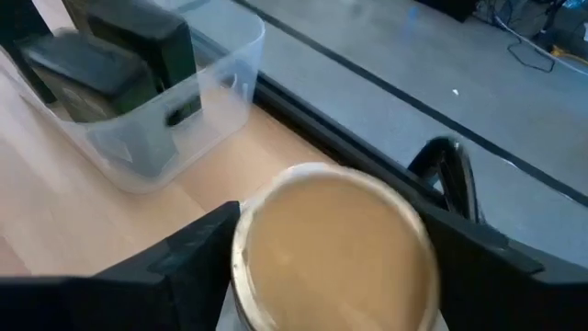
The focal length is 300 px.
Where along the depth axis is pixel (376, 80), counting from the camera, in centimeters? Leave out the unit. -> 175.4
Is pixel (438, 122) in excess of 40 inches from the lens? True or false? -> true
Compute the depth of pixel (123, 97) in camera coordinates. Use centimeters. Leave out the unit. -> 15.6
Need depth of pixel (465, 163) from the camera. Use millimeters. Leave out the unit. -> 213
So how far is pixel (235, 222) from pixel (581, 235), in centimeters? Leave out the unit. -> 181.4
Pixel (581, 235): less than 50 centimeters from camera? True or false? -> false
